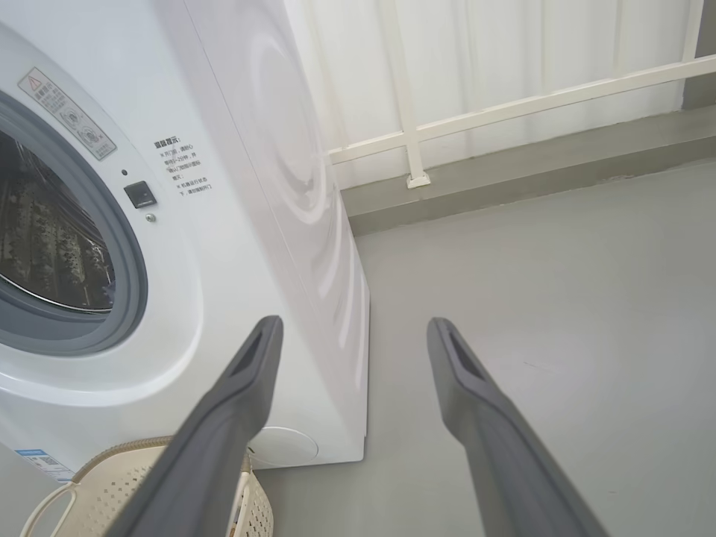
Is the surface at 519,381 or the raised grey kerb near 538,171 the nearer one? the surface at 519,381
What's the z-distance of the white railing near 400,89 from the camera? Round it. roughly 113 centimetres
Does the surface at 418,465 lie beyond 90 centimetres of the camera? no
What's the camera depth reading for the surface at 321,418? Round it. roughly 47 centimetres
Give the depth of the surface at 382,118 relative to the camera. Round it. roughly 122 centimetres
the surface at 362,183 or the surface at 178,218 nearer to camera the surface at 178,218
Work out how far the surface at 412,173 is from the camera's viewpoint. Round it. roughly 124 centimetres
